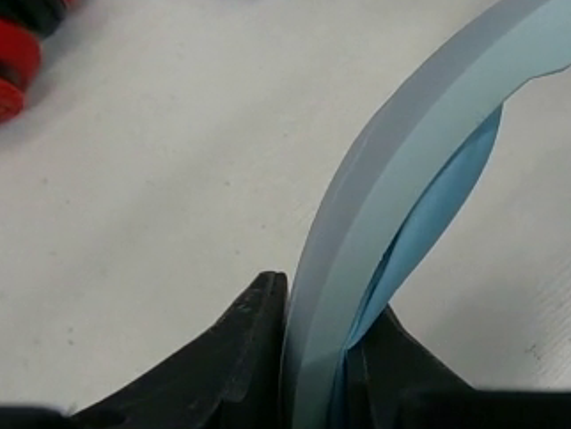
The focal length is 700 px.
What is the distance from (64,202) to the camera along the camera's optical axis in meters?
0.389

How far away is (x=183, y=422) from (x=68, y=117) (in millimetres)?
351

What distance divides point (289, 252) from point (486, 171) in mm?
120

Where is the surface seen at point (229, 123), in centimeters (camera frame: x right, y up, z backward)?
(-3.1, 5.1, -39.4)

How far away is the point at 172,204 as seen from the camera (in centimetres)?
38.7

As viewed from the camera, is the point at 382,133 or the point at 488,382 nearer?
the point at 382,133

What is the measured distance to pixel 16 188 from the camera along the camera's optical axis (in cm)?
39.1

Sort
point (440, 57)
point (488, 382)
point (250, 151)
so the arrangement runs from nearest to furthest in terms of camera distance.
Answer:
point (440, 57)
point (488, 382)
point (250, 151)

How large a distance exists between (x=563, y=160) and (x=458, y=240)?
78 millimetres

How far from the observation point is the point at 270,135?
15.43 inches

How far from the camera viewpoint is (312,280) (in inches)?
4.13

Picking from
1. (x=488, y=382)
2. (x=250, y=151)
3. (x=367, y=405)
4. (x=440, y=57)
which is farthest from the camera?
(x=250, y=151)

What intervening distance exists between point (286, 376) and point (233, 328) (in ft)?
0.037

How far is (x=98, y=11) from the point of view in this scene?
1.336 ft

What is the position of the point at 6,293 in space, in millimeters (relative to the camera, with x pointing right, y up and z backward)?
(-148, -42, -382)

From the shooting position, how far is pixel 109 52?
403mm

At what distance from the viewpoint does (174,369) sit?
94mm

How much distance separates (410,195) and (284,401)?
0.039 metres

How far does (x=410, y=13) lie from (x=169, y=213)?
7.12 inches

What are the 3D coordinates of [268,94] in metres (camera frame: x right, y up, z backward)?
(-0.009, 0.068, -0.396)

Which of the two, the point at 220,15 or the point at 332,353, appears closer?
the point at 332,353

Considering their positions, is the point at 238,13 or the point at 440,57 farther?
the point at 238,13

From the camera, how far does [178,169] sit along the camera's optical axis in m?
0.390
